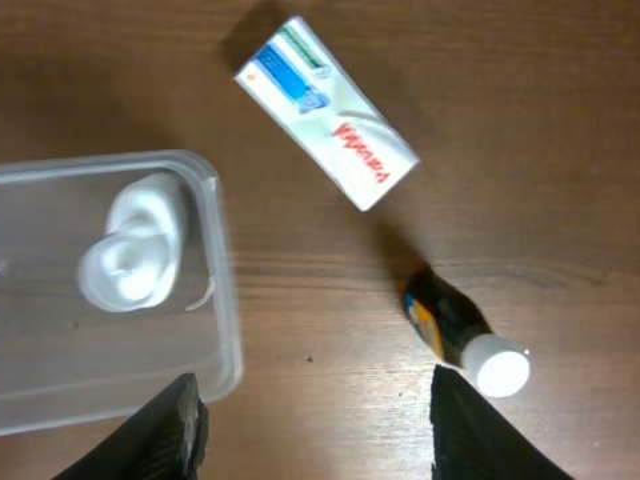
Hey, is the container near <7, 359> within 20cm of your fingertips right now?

no

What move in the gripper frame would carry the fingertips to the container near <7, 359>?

left 21.6cm, down 14.1cm, forward 17.7cm

